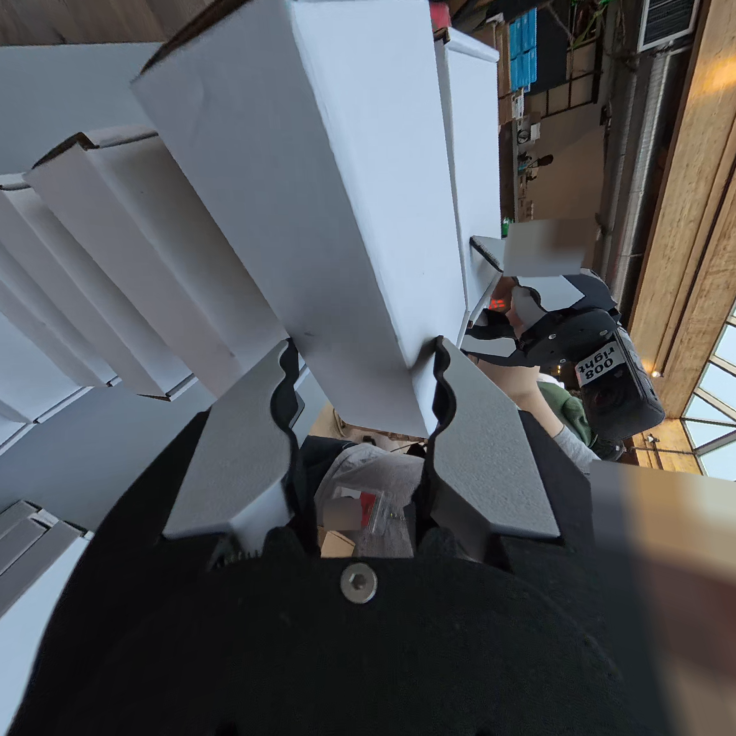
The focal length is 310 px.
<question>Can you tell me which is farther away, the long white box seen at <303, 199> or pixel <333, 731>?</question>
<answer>The long white box seen at <303, 199></answer>
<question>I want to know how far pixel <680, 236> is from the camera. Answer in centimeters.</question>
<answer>Approximately 446.0 centimeters</answer>
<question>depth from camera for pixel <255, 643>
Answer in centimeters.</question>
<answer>Approximately 4.4 centimeters</answer>
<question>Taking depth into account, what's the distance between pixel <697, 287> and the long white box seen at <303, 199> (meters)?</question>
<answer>Approximately 7.060 meters</answer>
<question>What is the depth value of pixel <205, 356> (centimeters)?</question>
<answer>Approximately 18.8 centimeters</answer>
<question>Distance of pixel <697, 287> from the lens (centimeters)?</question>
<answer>Approximately 479.2 centimeters</answer>
